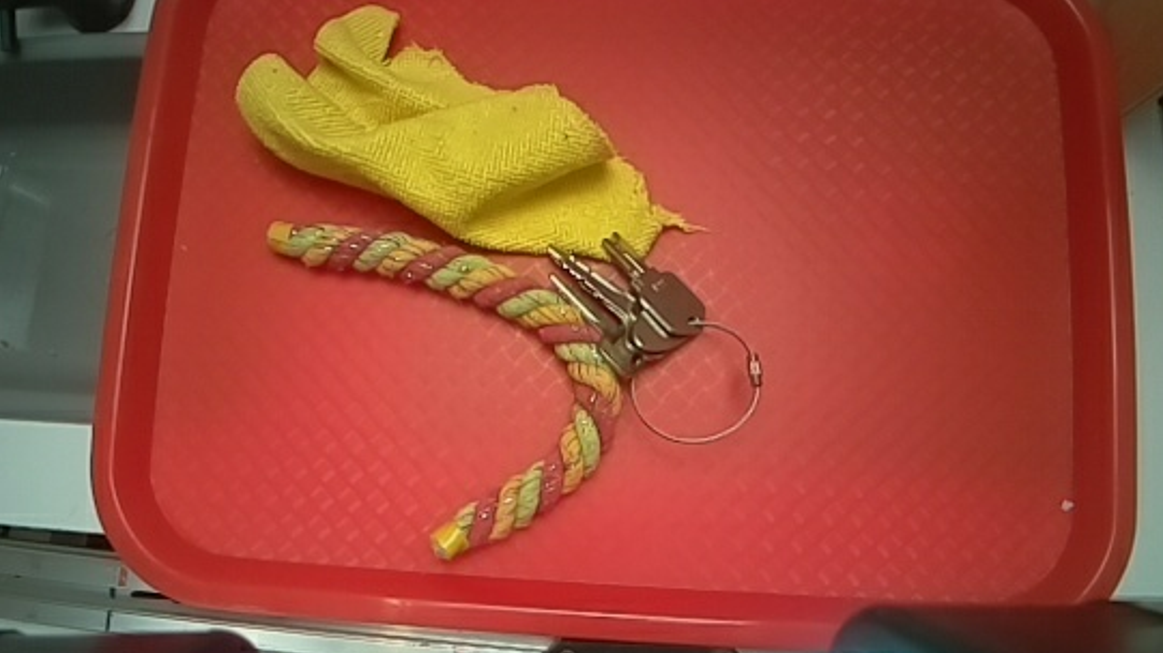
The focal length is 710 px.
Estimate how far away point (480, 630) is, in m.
0.267
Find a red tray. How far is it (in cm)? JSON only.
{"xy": [910, 218], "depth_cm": 28.3}
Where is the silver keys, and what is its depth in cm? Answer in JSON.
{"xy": [643, 306], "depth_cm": 27.4}
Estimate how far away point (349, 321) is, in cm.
28.7
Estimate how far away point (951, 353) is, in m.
0.278
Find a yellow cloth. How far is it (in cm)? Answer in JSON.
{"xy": [452, 136], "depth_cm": 26.1}
